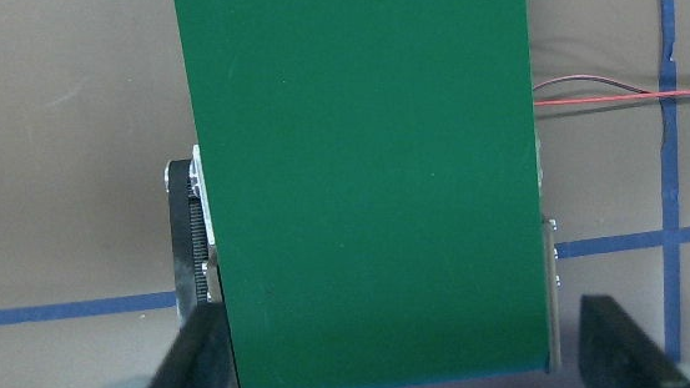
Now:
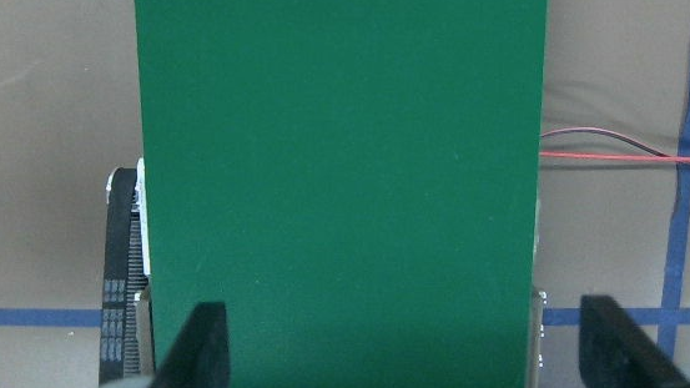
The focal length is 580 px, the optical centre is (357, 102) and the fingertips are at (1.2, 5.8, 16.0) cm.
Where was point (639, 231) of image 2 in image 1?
[634, 163]
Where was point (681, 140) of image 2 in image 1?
[661, 77]
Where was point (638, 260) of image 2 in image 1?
[636, 189]
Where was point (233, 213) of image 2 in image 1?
[279, 187]
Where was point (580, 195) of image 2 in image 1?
[577, 137]
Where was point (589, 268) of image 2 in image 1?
[593, 200]
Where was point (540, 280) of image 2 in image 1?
[549, 210]
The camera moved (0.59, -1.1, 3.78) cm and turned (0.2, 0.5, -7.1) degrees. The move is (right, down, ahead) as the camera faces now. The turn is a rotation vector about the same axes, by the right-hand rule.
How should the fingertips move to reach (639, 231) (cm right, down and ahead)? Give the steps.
In image 1: (634, 163)
Lens distortion: small
Without the rotation = (634, 163) rotated by (-0.2, -0.5, 7.1) degrees = (618, 198)
Shift in y = 198 - 231 = -33 px
Pixels from centre = 198 - 102 = 96 px
Depth = (focal length · move down - pixels from centre · move ahead) / shift = (580 · (-1.1) - 96 · 3.78) / (-33) = (-638 - 362.88) / (-33) = -1000.88 / (-33) = 30.3 cm
Right of the camera = (x - centre x) · depth / focal length = (639 - 357) · 30.3 / 580 = 14.7 cm
Down from the camera = (y - centre y) · depth / focal length = (231 - 102) · 30.3 / 580 = 6.7 cm
From the fingertips = (right, down, depth) - fingertips = (14.7, 6.7, 30.3) - (1.2, 5.8, 16.0) = (13.5, 0.9, 14.3) cm
If I closed now, would that point be between the fingertips? no
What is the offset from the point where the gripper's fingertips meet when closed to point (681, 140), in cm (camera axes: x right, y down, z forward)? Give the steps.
In image 1: (661, 77)
Lens distortion: small
Without the rotation = (661, 77) rotated by (-0.2, -0.5, 7.1) degrees = (655, 116)
Shift in x = 655 - 681 = -26 px
Pixels from centre = 655 - 357 = 298 px
Depth = (focal length · move right - pixels from centre · move ahead) / shift = (580 · 0.59 - 298 · 3.78) / (-26) = (342.2 - 1126.44) / (-26) = -784.24 / (-26) = 30.2 cm
Right of the camera = (x - centre x) · depth / focal length = (681 - 357) · 30.2 / 580 = 16.9 cm
Down from the camera = (y - centre y) · depth / focal length = (140 - 102) · 30.2 / 580 = 2.0 cm
From the fingertips = (right, down, depth) - fingertips = (16.9, 2.0, 30.2) - (1.2, 5.8, 16.0) = (15.7, -3.8, 14.2) cm
If I closed now, would that point be between the fingertips? no
